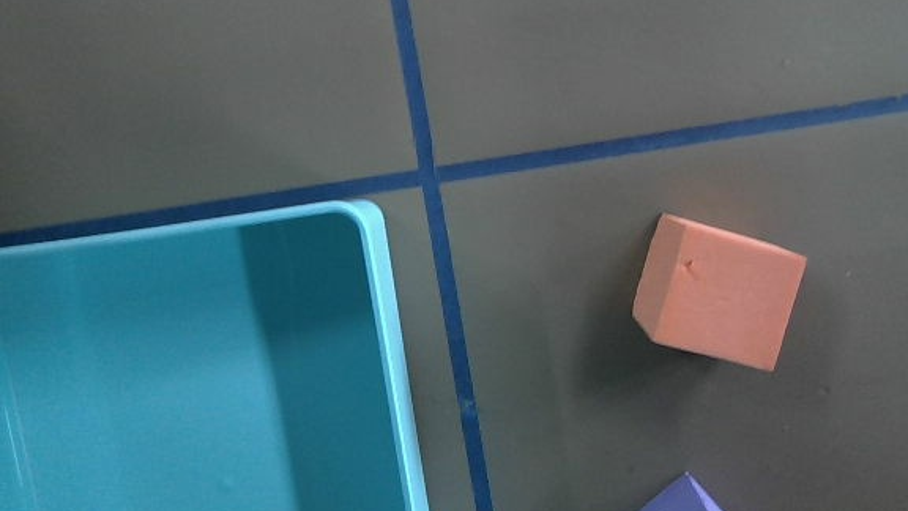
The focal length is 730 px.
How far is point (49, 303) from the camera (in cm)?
40.8
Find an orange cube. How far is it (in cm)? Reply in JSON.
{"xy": [719, 292], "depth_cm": 36.2}
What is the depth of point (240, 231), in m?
0.409
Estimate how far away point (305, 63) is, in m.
0.405
